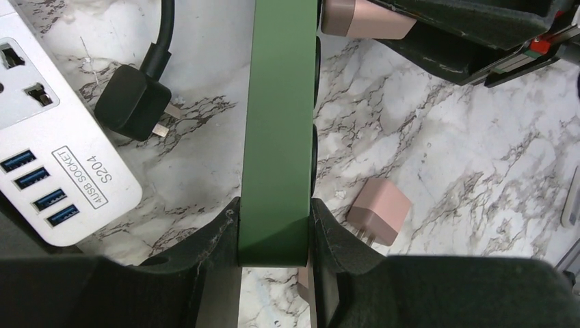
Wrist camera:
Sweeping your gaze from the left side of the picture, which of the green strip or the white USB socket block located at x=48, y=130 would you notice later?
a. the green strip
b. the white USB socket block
a
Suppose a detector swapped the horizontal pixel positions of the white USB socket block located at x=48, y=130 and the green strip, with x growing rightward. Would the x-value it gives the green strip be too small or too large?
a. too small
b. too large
a
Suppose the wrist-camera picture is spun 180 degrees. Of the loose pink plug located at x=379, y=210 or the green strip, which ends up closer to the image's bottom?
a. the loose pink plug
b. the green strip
b
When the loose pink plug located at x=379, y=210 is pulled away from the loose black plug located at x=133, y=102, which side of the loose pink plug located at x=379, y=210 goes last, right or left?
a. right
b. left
b
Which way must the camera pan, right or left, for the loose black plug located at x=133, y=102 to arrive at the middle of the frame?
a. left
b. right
a
